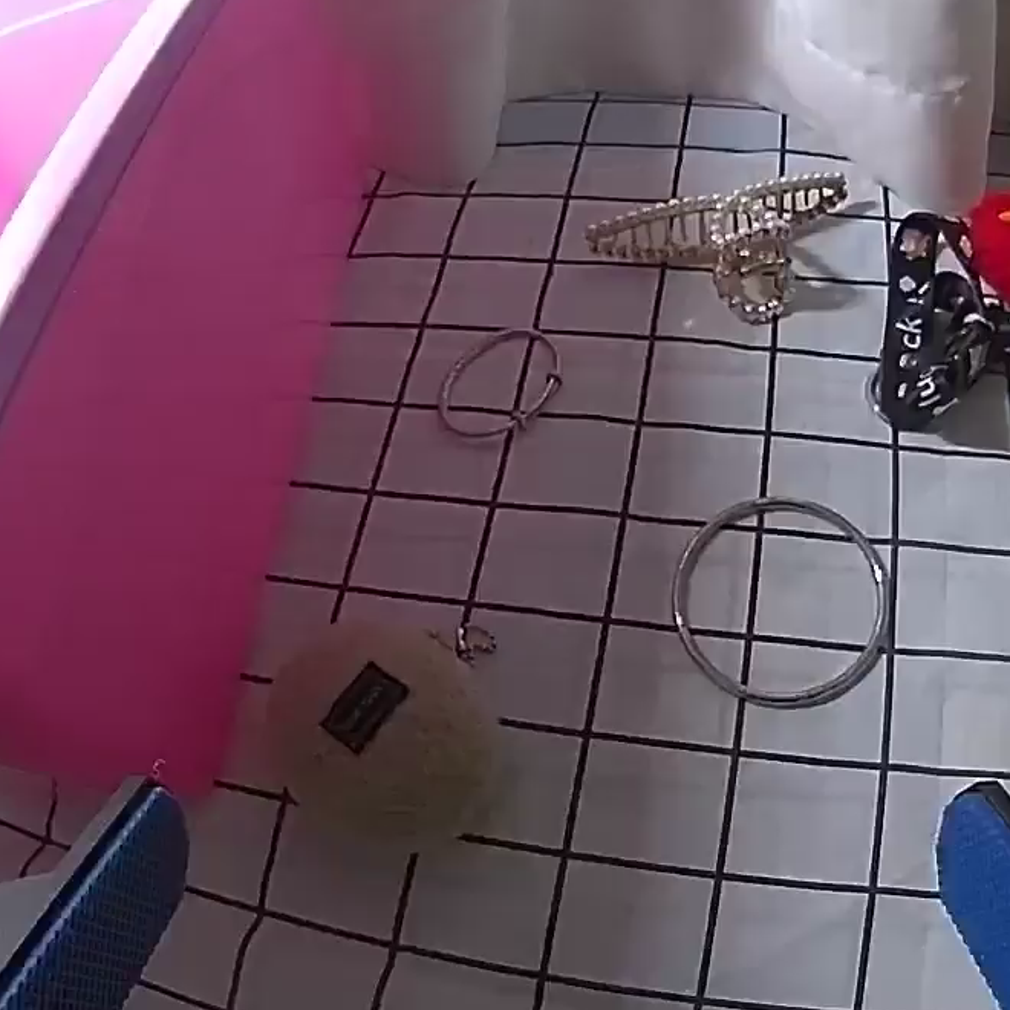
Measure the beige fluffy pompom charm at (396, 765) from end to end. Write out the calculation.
Physical span ≈ 6.9 cm
Opposite edges: (324, 631), (438, 841)
Apparent span = √((438 - 324)² + (841 - 631)²) = 239 px
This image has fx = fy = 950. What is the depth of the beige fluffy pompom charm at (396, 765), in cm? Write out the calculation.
Depth = focal length × physical span / apparent span = 950 × 6.9 / 239 = 27.4 cm
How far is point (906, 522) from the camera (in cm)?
29.6
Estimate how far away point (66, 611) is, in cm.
19.3
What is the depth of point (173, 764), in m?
0.26
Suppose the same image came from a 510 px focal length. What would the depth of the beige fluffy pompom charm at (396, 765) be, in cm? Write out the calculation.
Depth = focal length × physical span / apparent span = 510 × 6.9 / 239 = 14.7 cm
